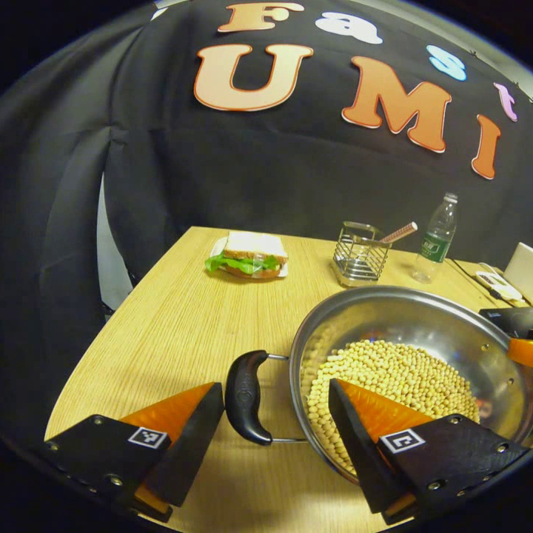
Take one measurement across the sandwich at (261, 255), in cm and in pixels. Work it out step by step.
Physical size ≈ 10.5 cm
Edge pixels: (222, 251), (287, 259)
Size in pixels = √((287 − 222)² + (259 − 251)²) = 65 px
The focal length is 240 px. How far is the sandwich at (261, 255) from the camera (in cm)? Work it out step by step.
Depth = focal length × physical size ÷ size in pixels = 240 × 10.5 ÷ 65 = 38.8 cm
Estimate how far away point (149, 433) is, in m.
0.064
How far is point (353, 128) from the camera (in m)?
0.524
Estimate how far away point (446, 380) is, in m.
0.194
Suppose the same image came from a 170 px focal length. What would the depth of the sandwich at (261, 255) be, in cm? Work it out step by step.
Depth = focal length × physical size ÷ size in pixels = 170 × 10.5 ÷ 65 = 27.5 cm
